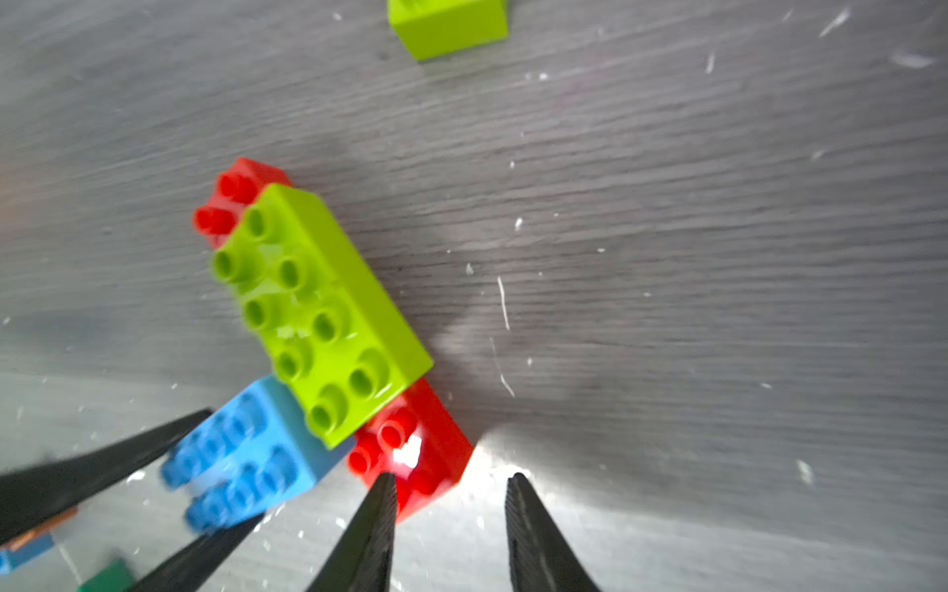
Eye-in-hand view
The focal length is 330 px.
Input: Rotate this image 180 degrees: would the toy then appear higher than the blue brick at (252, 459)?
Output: No
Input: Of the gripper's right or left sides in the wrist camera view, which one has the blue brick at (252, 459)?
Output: Left
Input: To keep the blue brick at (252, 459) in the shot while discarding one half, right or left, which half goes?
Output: Right
